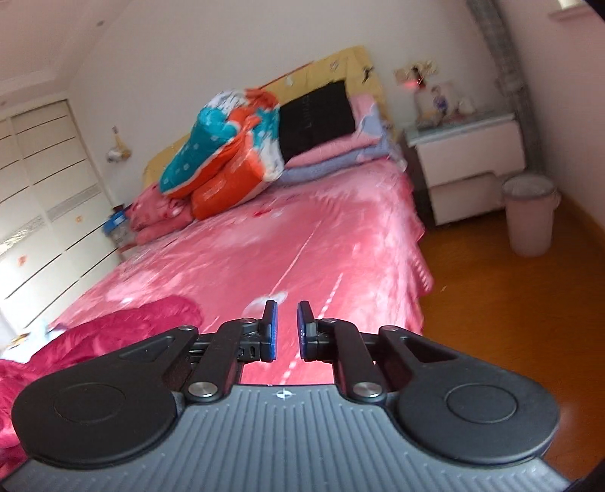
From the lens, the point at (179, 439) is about 1.7 inches away.
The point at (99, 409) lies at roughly 1.7 inches from the camera.
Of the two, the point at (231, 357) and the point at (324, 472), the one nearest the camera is the point at (324, 472).
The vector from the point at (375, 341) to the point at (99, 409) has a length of 3.5 inches.
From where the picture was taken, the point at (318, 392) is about 2.4 inches away.
